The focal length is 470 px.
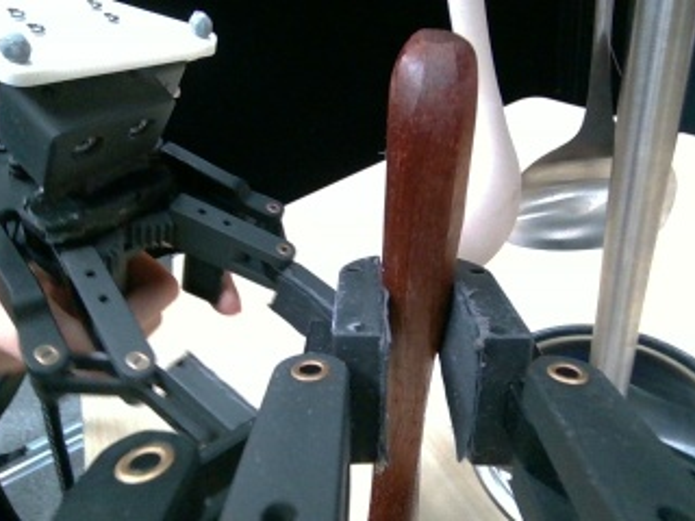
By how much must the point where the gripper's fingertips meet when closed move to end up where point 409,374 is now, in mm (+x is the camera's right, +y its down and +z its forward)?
(0, 16, -18)

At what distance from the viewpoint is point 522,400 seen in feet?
0.229

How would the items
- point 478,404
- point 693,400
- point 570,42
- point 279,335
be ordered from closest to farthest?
point 478,404, point 693,400, point 279,335, point 570,42

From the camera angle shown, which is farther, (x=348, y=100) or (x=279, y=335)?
(x=348, y=100)

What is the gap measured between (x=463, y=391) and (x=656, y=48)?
11.8cm

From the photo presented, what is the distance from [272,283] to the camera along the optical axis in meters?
0.186

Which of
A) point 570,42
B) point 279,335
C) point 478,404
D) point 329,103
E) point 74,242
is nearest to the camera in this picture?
point 478,404

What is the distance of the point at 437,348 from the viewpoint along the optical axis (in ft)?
0.311

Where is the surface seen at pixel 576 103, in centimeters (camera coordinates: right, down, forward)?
(68.3, -46.9, 137.5)

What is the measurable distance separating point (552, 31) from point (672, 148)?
1432mm

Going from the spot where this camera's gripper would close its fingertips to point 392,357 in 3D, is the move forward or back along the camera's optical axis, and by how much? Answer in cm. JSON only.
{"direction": "back", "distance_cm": 1.9}

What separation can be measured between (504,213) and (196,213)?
4.87 inches

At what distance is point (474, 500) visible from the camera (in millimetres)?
238

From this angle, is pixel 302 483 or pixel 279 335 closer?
pixel 302 483

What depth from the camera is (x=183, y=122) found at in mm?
1037

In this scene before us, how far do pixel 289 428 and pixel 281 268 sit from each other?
124 millimetres

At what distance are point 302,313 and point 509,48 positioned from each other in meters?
1.362

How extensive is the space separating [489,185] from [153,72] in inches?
5.20

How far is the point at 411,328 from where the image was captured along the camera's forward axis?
0.090 meters

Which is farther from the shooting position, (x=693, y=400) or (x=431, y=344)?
(x=693, y=400)

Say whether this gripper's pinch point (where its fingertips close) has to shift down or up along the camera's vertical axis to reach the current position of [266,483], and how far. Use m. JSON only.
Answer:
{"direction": "down", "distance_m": 0.017}

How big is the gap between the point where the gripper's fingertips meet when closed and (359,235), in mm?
337

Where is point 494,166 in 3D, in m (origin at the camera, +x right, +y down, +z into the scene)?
(0.058, -0.037, 0.184)

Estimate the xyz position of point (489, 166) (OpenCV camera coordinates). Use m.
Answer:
(0.056, -0.037, 0.184)

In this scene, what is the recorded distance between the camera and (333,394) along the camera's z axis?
65 millimetres

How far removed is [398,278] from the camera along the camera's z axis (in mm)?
87

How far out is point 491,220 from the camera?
7.54 inches
